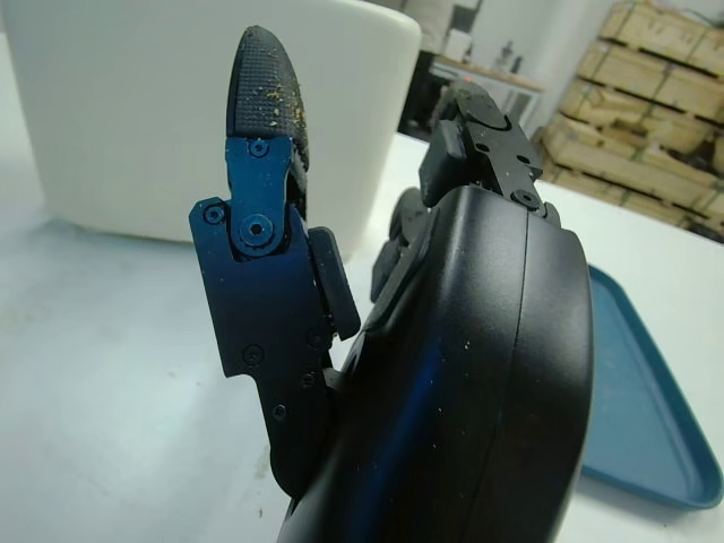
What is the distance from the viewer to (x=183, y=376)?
0.188m

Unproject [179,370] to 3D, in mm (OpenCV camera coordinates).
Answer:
(-95, 59, 190)

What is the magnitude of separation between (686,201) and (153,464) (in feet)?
11.932

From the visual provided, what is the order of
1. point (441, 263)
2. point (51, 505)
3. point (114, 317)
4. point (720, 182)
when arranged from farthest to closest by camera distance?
point (720, 182), point (114, 317), point (51, 505), point (441, 263)

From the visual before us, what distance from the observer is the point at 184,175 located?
222mm

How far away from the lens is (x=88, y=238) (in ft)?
0.819

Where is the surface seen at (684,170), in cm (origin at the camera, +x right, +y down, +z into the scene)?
(248.8, -71.0, 245.7)

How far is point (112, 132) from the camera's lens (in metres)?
0.202

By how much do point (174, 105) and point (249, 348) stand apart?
0.186 metres

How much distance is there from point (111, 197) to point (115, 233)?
4.1cm

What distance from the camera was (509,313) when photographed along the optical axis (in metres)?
0.061

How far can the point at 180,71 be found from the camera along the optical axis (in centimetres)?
18.4

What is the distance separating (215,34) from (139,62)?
0.147ft

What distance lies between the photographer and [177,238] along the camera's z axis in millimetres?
252

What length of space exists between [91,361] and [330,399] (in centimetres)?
17.8

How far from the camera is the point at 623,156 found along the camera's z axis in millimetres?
2540

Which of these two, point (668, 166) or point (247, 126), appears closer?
point (247, 126)

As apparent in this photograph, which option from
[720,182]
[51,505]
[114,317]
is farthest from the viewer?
[720,182]

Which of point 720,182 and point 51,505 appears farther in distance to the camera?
point 720,182

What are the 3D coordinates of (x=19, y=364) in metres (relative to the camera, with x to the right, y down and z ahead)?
(-0.170, 0.051, 0.171)

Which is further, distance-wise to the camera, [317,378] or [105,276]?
[105,276]

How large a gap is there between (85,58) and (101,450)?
19.8cm

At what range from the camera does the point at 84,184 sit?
0.726 ft
